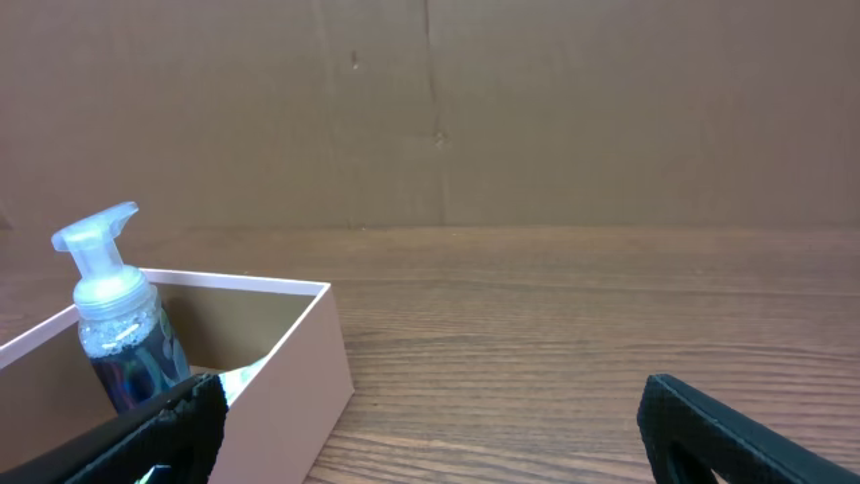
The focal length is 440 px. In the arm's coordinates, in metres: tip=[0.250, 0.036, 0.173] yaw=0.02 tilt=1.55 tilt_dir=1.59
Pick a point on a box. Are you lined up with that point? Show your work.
Box: at (290, 383)
Spot straight below the gripper: below the picture
Gap right in the picture: about -0.093 m
Gap up in the picture: about 0.131 m
Picture right, in the arm's axes = (cos(yaw), sin(yaw)) = (cos(0.02), sin(0.02)) = (1.000, 0.020)
Picture up, in the arm's axes = (-sin(yaw), cos(yaw)) = (-0.020, 1.000)
Move = gap right * picture right + gap up * picture up = -0.093 * (1.000, 0.020) + 0.131 * (-0.020, 1.000) = (-0.096, 0.129) m
Goal = tip + move = (0.250, 0.036) + (-0.096, 0.129) = (0.154, 0.165) m
Length of the move = sqrt((-0.096)^2 + 0.129^2) = 0.161 m
Lined up (within 0.02 m)? 0.161 >= 0.02, so no
